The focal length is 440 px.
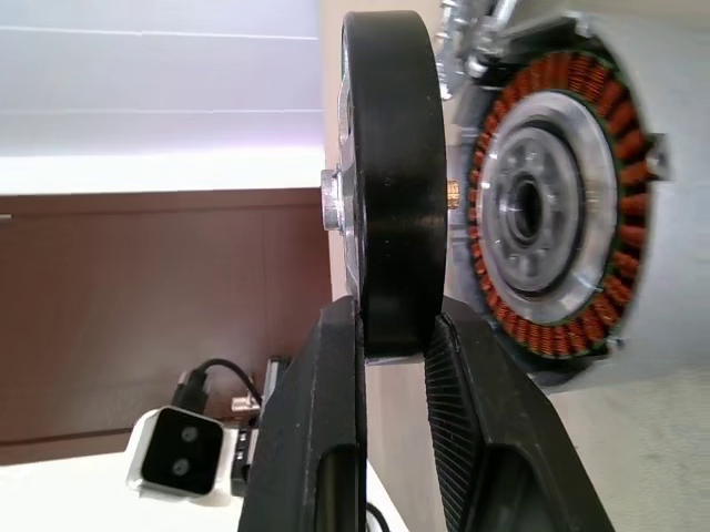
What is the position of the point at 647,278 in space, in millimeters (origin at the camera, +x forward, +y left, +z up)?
(83, -57, -2)

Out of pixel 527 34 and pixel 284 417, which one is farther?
pixel 527 34

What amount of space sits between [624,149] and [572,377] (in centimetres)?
5.5

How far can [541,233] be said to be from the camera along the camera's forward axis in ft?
0.374

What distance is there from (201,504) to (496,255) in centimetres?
19.4

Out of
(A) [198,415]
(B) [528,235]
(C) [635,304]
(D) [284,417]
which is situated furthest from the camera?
(A) [198,415]

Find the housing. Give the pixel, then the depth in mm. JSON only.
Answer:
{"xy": [554, 211], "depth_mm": 108}

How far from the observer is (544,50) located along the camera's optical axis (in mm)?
111

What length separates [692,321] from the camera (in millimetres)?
86

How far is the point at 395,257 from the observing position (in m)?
0.076

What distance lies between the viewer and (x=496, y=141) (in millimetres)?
133

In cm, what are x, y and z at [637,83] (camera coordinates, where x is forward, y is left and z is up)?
(8.3, -5.5, 3.5)

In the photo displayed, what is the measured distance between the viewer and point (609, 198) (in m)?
0.091

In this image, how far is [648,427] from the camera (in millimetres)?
109

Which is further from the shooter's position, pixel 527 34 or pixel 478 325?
pixel 527 34

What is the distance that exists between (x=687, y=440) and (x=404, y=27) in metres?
0.110

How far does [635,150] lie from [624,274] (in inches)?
0.96

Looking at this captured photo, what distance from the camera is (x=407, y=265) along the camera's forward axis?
7.7 centimetres
